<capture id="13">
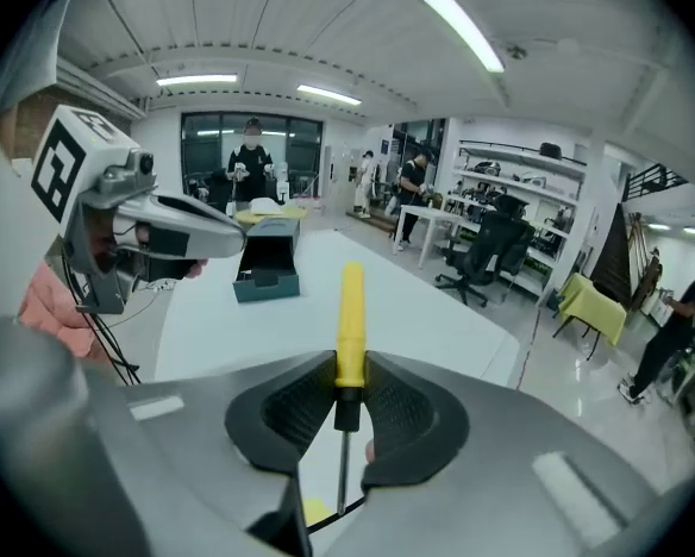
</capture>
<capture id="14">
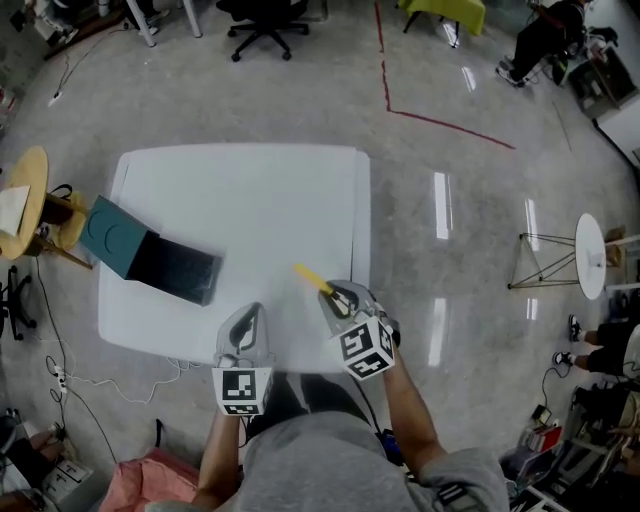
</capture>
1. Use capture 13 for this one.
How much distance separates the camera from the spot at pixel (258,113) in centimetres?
320 centimeters
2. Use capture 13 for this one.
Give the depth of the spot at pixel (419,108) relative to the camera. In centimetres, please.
277 centimeters
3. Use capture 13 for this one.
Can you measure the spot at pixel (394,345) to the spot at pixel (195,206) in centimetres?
33 centimeters
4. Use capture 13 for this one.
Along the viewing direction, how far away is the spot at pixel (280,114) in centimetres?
346 centimeters
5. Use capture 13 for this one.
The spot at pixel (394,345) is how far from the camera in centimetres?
29 centimeters
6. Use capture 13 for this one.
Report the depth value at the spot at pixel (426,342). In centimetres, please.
30 centimeters
